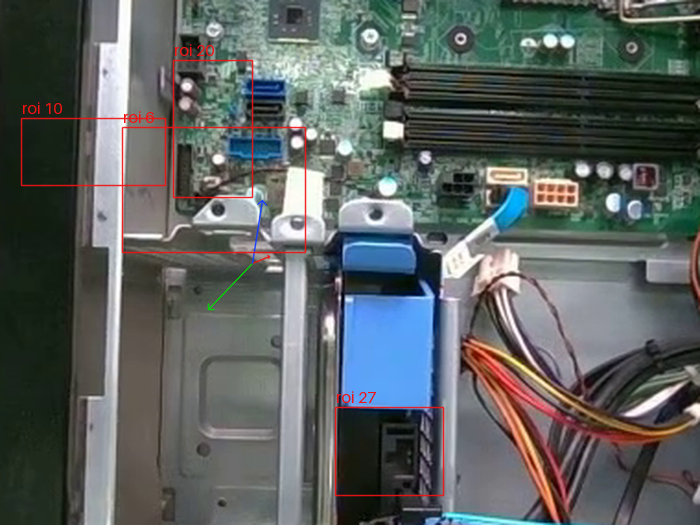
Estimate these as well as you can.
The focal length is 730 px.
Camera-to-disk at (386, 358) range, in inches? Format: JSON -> {"estimate_in": 6.8}
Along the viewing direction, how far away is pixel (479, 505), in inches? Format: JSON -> {"estimate_in": 12.8}
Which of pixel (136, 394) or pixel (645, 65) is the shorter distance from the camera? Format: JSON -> {"estimate": "pixel (136, 394)"}
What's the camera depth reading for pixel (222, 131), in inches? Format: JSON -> {"estimate_in": 12.5}
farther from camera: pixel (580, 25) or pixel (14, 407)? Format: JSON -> {"estimate": "pixel (580, 25)"}
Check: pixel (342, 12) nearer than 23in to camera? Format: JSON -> {"estimate": true}
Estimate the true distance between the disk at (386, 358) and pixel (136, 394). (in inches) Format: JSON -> {"estimate_in": 5.6}
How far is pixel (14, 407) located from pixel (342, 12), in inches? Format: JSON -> {"estimate_in": 9.1}
